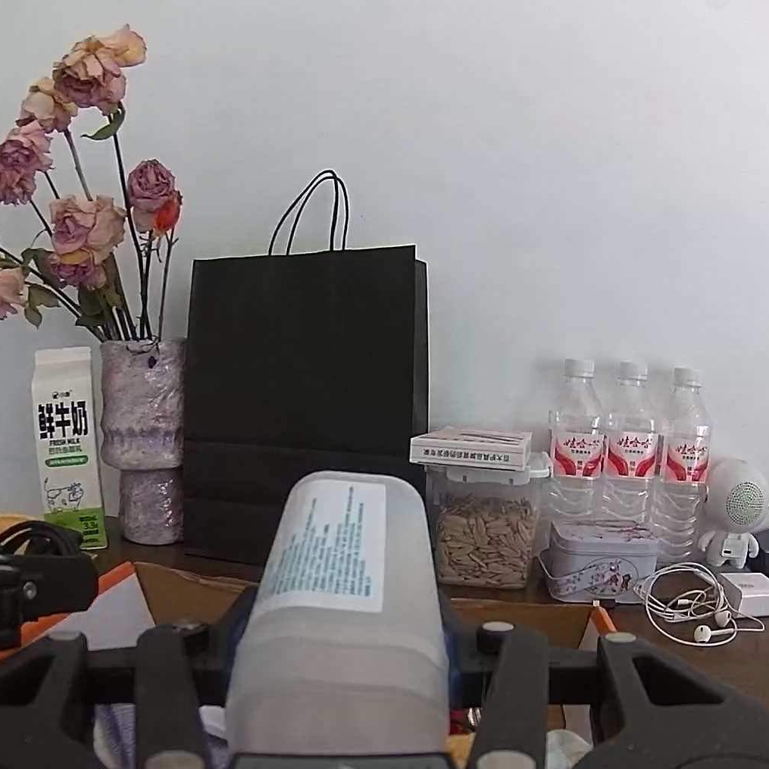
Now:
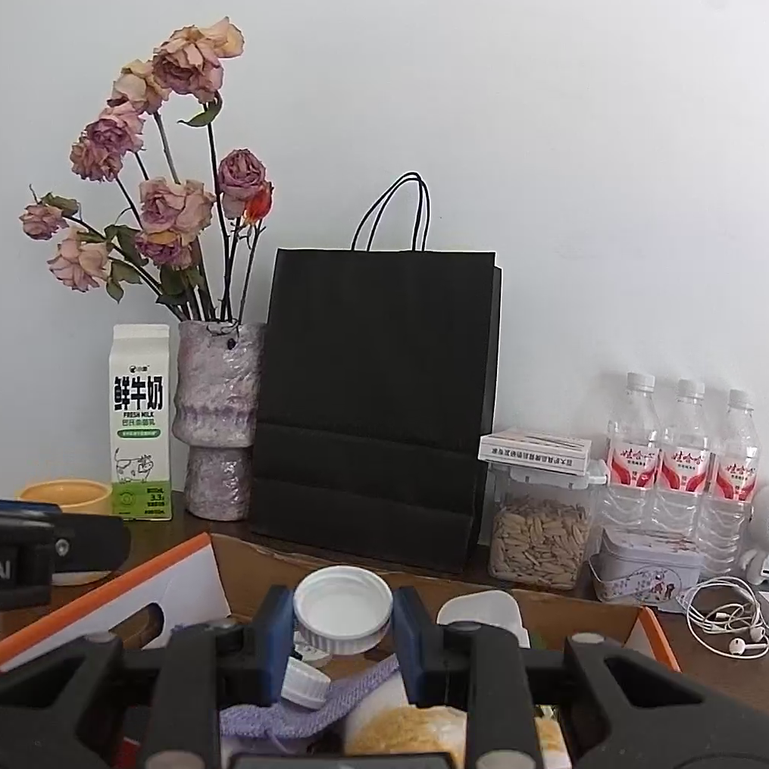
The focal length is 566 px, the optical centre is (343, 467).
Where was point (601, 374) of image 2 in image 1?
[538, 364]
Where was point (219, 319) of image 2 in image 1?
[139, 337]
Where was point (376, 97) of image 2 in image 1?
[290, 97]
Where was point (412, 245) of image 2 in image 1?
[330, 244]
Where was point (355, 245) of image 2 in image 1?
[272, 249]
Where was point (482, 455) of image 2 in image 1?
[414, 458]
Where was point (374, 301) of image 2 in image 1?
[294, 306]
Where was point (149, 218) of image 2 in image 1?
[60, 238]
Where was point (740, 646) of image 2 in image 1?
[706, 633]
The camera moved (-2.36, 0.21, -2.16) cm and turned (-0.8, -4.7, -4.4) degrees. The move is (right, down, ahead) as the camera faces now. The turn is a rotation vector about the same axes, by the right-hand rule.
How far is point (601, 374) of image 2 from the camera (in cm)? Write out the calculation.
In image 1: (538, 364)
Lens distortion: too large to triangulate
Estimated depth: about 59.5 cm
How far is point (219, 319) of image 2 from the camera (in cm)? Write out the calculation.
In image 1: (139, 337)
Lens distortion: too large to triangulate
Estimated depth: about 62.7 cm
